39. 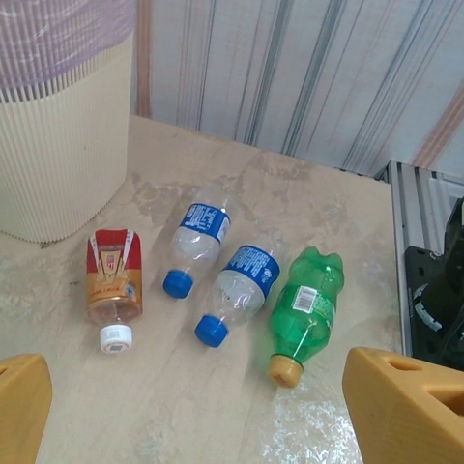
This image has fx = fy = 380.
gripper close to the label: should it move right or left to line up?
right
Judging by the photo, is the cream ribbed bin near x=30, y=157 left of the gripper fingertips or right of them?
left
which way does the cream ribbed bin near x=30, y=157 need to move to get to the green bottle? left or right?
right
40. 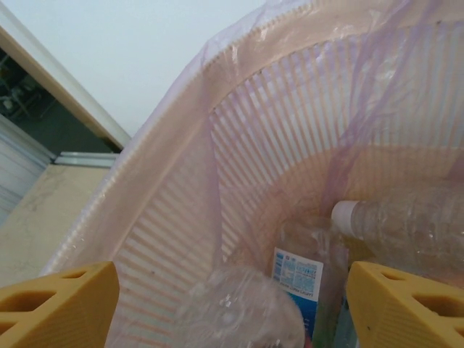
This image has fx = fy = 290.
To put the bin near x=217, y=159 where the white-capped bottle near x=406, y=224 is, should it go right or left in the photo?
right
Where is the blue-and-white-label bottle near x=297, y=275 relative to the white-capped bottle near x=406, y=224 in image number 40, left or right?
left
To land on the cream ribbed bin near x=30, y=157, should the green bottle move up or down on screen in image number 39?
up
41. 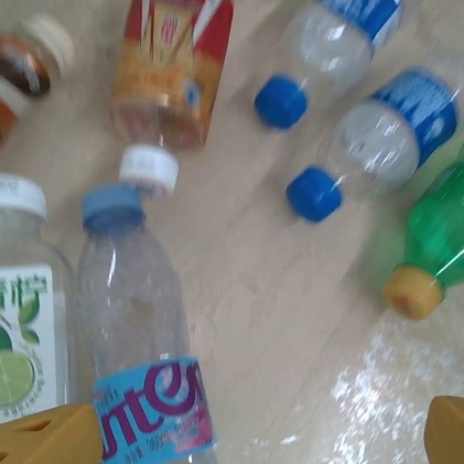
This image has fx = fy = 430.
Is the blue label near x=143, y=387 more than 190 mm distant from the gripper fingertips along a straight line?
no
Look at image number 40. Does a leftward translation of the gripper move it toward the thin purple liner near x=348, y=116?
no
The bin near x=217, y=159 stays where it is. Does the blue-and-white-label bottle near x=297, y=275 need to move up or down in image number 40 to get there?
up
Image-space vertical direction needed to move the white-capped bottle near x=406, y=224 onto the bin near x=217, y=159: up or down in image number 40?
up
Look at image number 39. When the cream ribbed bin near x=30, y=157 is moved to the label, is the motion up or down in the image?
down
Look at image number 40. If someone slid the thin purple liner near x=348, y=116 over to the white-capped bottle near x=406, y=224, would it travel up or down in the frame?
down
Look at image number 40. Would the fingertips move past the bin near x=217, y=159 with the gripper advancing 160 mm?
yes
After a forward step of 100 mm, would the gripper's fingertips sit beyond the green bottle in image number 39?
no
